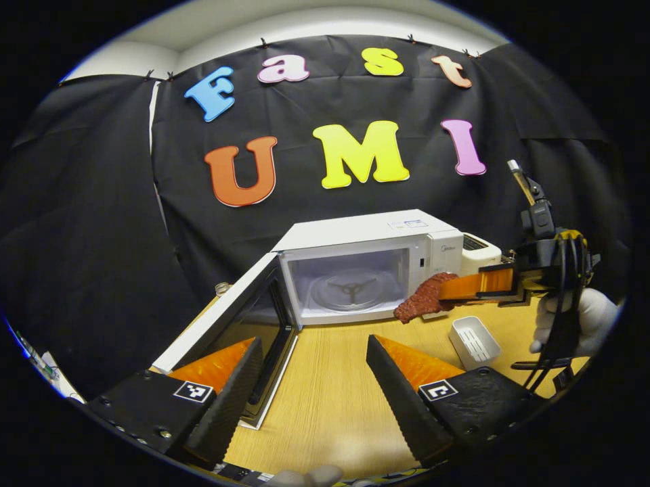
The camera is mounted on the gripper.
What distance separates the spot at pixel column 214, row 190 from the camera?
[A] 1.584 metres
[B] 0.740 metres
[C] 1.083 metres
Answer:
[B]
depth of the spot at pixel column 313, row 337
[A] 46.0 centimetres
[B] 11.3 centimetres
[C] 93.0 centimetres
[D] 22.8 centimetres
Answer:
[A]
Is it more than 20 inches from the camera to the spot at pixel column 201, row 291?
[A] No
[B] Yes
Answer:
[B]
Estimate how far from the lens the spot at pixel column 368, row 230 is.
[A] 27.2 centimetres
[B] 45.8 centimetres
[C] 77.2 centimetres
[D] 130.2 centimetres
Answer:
[B]
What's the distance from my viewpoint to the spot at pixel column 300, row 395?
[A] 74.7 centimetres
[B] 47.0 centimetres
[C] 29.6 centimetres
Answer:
[C]
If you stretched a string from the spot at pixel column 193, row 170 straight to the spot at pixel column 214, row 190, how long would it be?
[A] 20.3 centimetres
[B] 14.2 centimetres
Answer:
[B]
